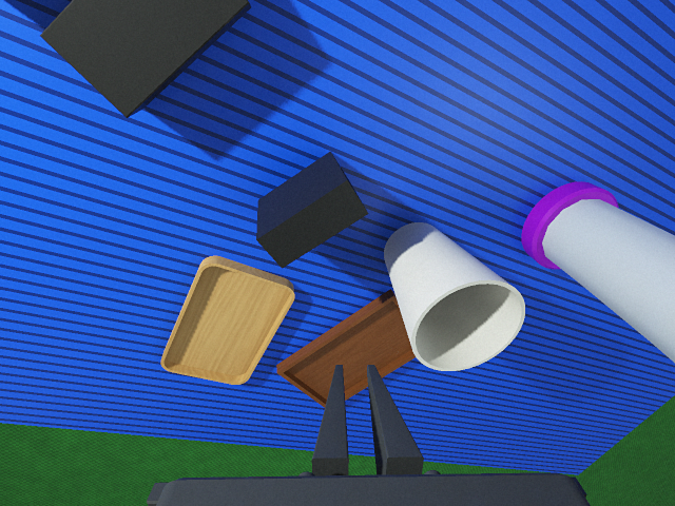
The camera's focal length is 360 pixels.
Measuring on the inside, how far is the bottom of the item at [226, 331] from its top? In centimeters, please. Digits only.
1.0
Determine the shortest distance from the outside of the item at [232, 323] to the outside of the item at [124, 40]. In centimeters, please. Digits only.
12.6
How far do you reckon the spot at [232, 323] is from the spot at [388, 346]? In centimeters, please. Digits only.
17.6
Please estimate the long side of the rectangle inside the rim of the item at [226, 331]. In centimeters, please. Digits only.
13.4
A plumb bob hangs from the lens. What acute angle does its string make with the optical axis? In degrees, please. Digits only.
32
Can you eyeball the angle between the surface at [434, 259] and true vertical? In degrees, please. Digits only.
7
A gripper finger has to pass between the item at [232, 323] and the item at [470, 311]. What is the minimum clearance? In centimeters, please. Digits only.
9.1
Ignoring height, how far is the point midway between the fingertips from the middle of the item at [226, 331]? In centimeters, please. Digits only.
14.8
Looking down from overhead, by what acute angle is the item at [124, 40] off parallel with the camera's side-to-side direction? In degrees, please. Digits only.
36
